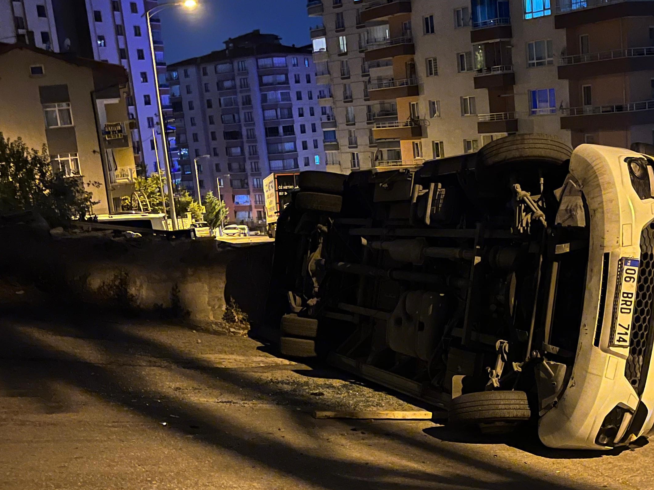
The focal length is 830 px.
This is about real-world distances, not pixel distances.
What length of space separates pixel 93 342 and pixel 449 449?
4.58 meters

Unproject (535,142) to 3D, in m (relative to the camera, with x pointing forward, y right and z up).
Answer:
(6.58, 1.68, 0.83)

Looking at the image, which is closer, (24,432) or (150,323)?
(24,432)

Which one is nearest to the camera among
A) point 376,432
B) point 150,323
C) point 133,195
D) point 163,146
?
point 376,432

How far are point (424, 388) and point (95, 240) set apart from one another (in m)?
6.06

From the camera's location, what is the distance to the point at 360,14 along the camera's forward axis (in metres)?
60.6

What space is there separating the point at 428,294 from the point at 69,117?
165ft

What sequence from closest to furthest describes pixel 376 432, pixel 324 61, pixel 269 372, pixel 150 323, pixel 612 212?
pixel 612 212 → pixel 376 432 → pixel 269 372 → pixel 150 323 → pixel 324 61

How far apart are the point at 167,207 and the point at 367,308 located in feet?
127

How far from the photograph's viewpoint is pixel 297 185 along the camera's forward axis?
10.1 meters

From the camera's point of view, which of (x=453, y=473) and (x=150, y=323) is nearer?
(x=453, y=473)

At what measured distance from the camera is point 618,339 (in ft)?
18.7

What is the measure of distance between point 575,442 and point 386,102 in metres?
59.0

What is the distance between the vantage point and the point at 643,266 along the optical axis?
5.80 m

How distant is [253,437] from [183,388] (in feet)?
5.04

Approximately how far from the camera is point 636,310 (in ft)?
19.1

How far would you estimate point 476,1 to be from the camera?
50605 millimetres

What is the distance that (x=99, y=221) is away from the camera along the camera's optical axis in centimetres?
2387

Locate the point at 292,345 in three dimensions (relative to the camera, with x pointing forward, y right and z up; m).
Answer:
(9.30, -0.37, -1.12)

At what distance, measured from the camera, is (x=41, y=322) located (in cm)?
1003

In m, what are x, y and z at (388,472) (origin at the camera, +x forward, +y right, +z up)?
(5.88, 0.45, -1.64)

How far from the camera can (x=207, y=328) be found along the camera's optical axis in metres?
10.8

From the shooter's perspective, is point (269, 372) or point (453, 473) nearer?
point (453, 473)
